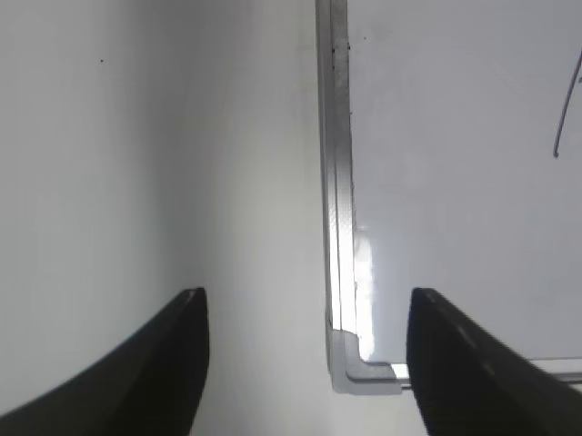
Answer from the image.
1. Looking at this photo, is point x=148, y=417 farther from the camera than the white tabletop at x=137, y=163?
Nope.
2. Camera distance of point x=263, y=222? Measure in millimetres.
About 317 mm.
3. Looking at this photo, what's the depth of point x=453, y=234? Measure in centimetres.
About 31.5 cm.
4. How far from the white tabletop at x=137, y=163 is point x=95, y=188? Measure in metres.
About 0.035 m.
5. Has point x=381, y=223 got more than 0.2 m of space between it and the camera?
Yep.
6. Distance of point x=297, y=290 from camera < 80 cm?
Yep.
